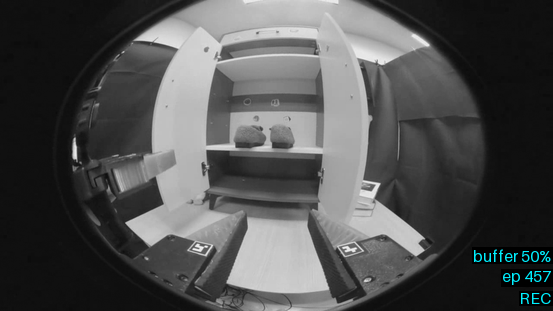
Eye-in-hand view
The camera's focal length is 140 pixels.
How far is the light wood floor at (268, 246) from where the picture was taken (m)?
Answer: 0.344 metres.
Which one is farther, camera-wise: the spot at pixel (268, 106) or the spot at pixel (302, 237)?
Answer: The spot at pixel (268, 106).
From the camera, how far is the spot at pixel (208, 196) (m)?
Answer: 0.648 metres.
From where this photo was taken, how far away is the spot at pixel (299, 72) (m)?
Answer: 0.568 metres.
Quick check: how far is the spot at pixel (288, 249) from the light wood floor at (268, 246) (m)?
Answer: 0.065 metres.
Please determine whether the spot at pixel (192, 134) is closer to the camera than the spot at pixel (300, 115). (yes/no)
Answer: Yes.
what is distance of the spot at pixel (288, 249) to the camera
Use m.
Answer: 0.329 metres.
